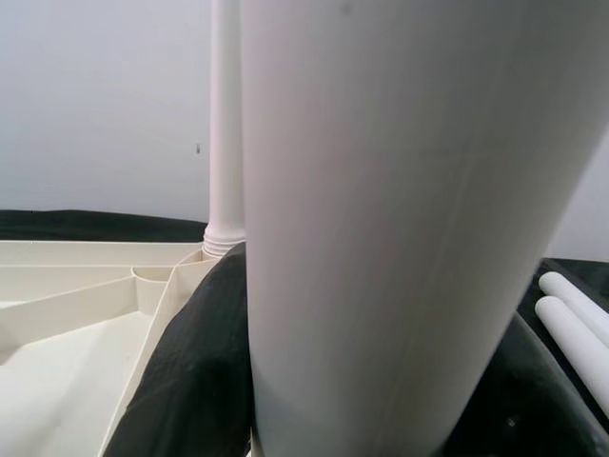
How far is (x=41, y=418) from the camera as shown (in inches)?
10.85

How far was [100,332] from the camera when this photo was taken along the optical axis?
0.381m

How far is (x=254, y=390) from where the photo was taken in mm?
62

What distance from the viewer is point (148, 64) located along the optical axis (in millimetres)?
476

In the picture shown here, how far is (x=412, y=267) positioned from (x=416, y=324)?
0.034ft

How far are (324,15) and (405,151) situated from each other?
0.066 ft

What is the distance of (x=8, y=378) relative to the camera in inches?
12.24

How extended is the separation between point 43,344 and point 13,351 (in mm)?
22

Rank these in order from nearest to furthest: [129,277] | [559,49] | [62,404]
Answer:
[559,49], [62,404], [129,277]

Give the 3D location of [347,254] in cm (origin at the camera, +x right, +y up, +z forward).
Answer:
(0.7, -0.4, 5.8)

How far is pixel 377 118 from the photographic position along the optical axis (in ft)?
0.163

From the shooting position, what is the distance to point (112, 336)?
14.76 inches

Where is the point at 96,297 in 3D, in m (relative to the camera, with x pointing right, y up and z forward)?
(-0.211, -0.073, 0.389)

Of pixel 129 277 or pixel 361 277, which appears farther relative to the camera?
pixel 129 277

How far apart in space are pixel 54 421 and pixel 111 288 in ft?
0.485

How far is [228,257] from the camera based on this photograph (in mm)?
77

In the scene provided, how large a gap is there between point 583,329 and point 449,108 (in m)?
0.529

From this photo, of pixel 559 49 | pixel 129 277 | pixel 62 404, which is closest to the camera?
pixel 559 49

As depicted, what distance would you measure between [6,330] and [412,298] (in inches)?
16.23

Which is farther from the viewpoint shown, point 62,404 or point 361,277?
point 62,404

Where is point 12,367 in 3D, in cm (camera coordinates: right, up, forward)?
(-24.7, -11.9, 32.5)

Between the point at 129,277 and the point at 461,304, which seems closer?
the point at 461,304

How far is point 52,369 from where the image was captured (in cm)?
32.5
